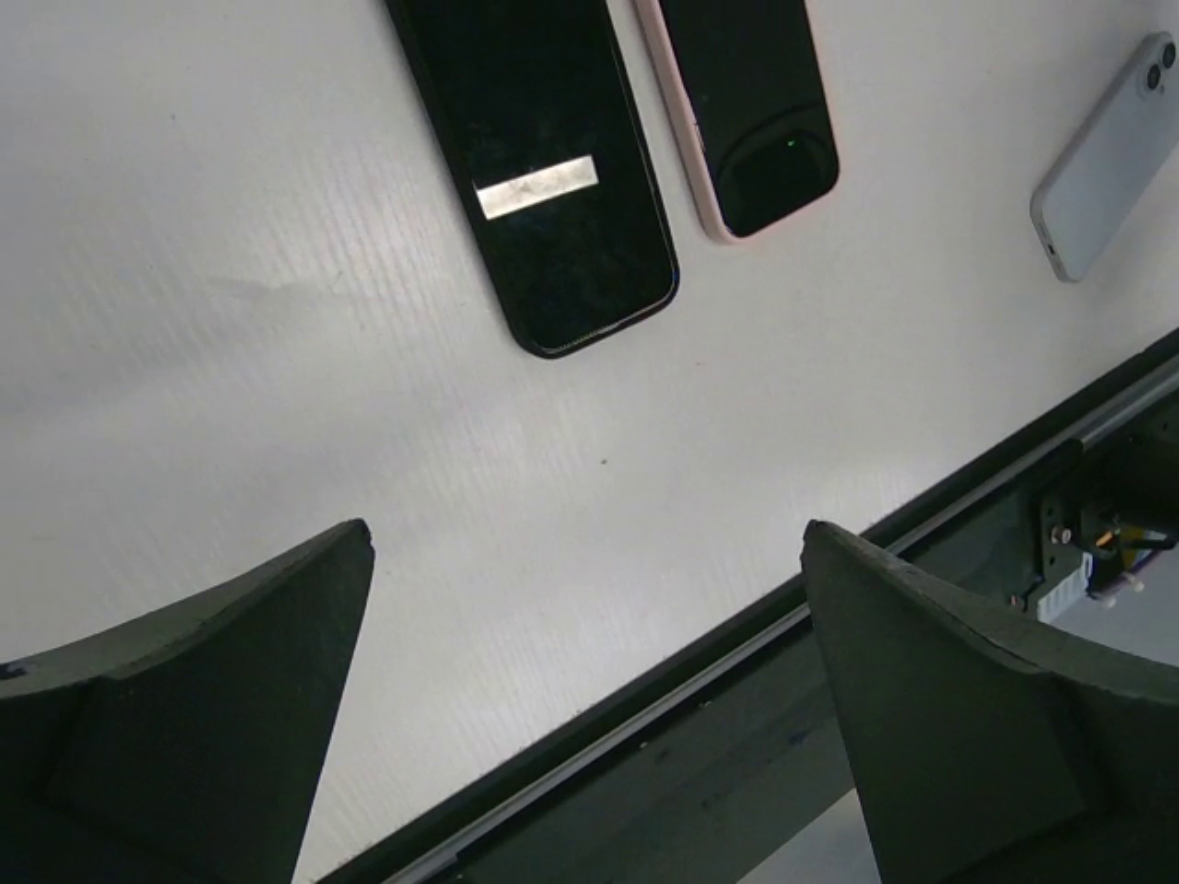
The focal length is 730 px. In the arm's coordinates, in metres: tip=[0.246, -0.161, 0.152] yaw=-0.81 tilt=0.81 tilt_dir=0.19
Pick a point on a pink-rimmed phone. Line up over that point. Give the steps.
Pink-rimmed phone: at (739, 74)
Going straight down, the gripper lands at: (402, 424)
Gap right in the image ~ 0.140 m
Gap up in the image ~ 0.134 m
Image right, in the arm's axes = (cos(yaw), sin(yaw)) = (cos(-0.81), sin(-0.81)) = (0.689, -0.724)
Image up, in the arm's axes = (-sin(yaw), cos(yaw)) = (0.724, 0.689)
Move = gap right * image right + gap up * image up = 0.140 * (0.689, -0.724) + 0.134 * (0.724, 0.689) = (0.193, -0.009) m
Goal = tip + move = (0.246, -0.161) + (0.193, -0.009) = (0.439, -0.170) m
Length of the move = sqrt(0.193**2 + (-0.009)**2) = 0.193 m
Lined up already (within 0.02 m)? 0.193 >= 0.02, so no
